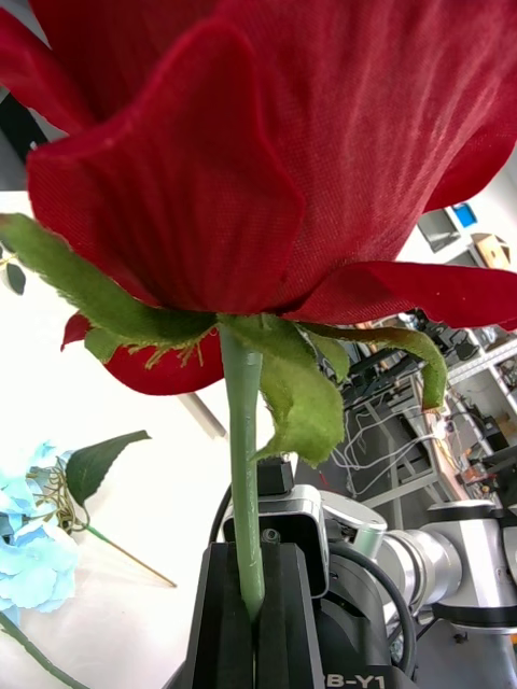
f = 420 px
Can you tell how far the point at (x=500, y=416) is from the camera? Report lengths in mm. The camera is 3936 millimeters from the point at (x=500, y=416).
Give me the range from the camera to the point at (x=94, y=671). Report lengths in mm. Its depth is about 384 millimeters.
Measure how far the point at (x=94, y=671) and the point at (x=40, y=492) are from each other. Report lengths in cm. Somewhere around 17.3 centimeters.
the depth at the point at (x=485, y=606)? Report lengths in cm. Depth: 36.6 centimeters.
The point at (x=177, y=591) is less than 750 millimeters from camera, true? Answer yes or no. Yes
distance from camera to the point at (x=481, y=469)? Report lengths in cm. It's 285.5 centimeters away.
